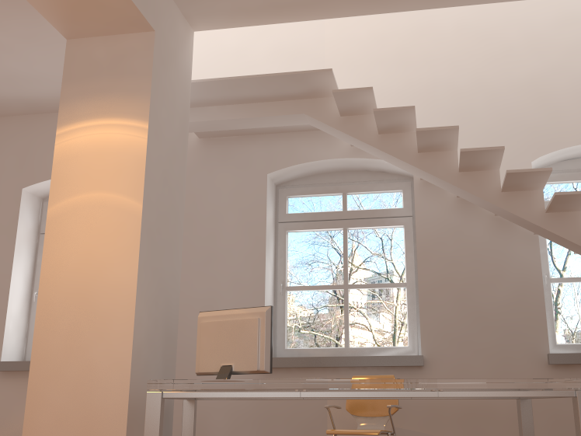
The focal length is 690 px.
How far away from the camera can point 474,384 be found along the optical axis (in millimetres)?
3458

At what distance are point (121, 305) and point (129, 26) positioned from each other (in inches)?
71.2

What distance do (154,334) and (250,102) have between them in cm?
220

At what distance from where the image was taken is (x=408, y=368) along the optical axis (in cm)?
552

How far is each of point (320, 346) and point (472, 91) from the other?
338cm

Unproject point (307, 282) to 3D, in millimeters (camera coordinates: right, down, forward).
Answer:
(205, 750, 8033)

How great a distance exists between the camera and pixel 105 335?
407 cm

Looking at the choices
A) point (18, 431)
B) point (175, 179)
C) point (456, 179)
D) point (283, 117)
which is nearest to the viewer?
point (175, 179)

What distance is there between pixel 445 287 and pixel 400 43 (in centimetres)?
228

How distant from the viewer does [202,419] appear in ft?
18.9

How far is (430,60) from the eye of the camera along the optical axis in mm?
6168

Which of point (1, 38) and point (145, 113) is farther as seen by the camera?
point (1, 38)

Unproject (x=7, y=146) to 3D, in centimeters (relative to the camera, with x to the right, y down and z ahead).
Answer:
(-277, -70, 686)

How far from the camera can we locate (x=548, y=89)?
231 inches

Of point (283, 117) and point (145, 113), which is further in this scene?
point (283, 117)

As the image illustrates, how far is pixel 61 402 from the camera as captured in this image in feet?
13.2

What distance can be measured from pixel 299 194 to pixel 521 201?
2.17 metres

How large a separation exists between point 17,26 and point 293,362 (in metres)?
3.38

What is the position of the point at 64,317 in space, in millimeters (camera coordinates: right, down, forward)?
(-1336, 589, 4153)

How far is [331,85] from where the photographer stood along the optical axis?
5329 mm

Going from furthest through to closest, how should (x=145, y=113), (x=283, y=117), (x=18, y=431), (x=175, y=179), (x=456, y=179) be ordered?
(x=18, y=431), (x=283, y=117), (x=456, y=179), (x=175, y=179), (x=145, y=113)

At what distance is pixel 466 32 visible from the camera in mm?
6167

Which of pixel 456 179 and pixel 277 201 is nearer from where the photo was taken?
pixel 456 179
